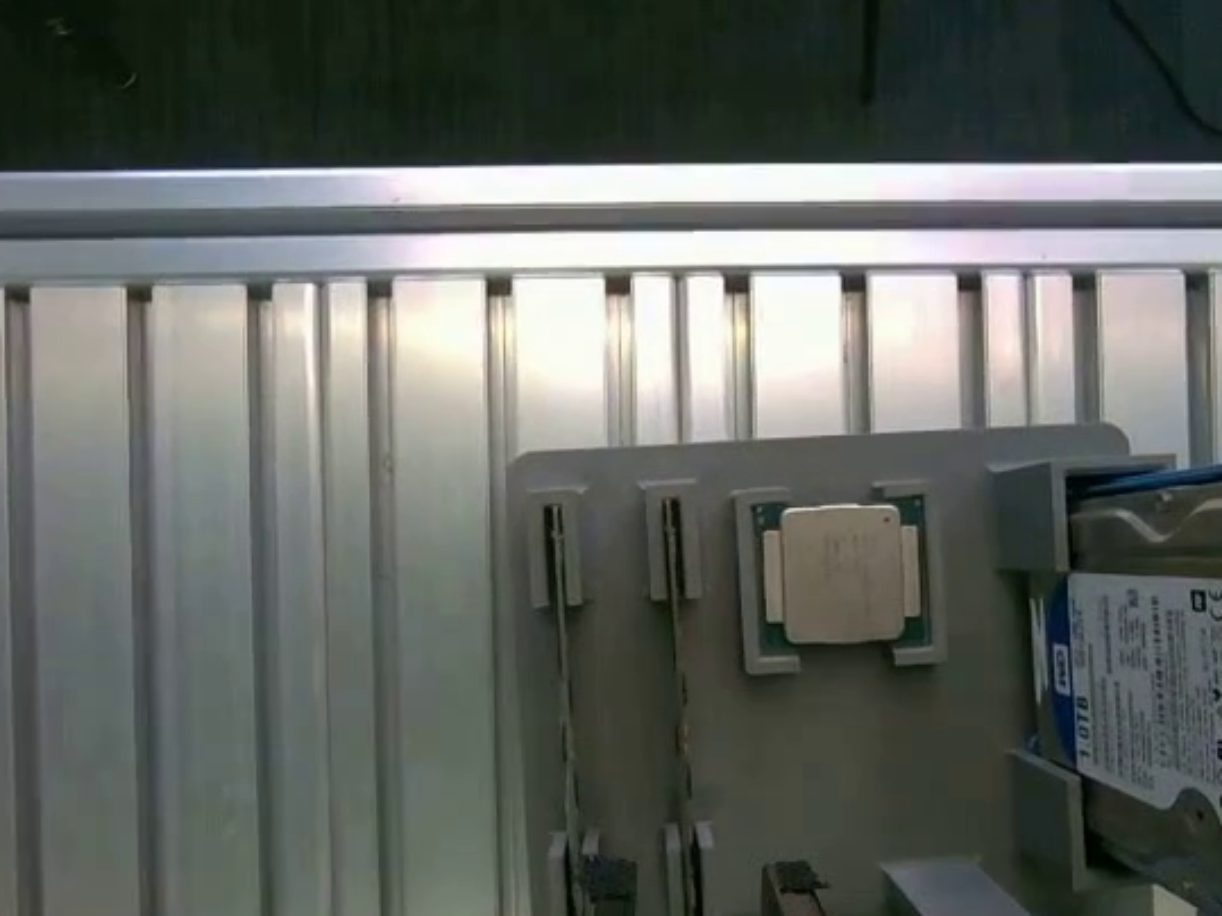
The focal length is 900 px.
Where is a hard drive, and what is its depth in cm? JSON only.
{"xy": [1209, 690], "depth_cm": 20.2}
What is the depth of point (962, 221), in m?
0.307
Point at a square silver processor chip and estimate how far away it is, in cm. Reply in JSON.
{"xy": [842, 549], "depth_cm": 28.0}
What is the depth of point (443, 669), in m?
0.297
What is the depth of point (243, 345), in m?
0.297
